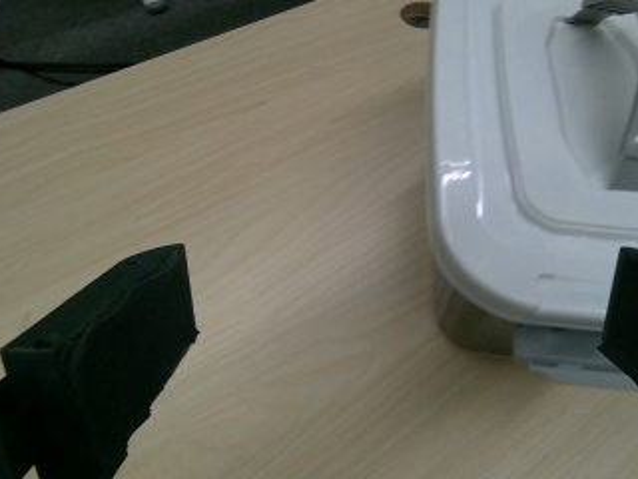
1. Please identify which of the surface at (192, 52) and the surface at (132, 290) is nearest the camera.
the surface at (132, 290)
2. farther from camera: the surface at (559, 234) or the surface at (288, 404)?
the surface at (288, 404)
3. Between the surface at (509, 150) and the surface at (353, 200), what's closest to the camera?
the surface at (509, 150)
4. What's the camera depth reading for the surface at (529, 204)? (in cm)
about 18.3 cm
